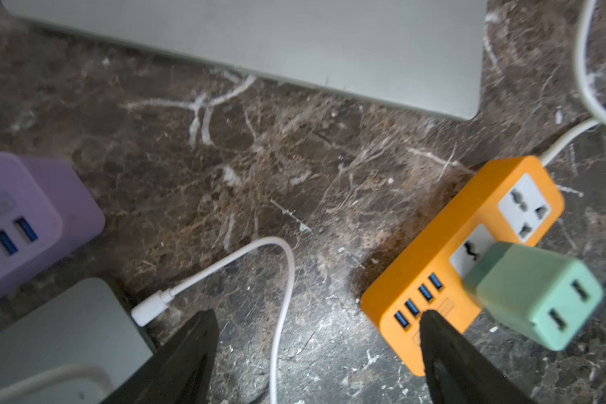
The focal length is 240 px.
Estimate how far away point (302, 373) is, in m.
0.167
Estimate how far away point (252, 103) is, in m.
0.167
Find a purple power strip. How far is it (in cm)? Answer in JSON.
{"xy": [37, 215], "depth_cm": 11.6}
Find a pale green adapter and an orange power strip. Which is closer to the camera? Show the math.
Pale green adapter: at (540, 291), depth ≈ 12.0 cm
Orange power strip: at (508, 206), depth ≈ 16.6 cm
Comparison: 12.0 < 16.6
Answer: pale green adapter
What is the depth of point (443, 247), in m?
0.156
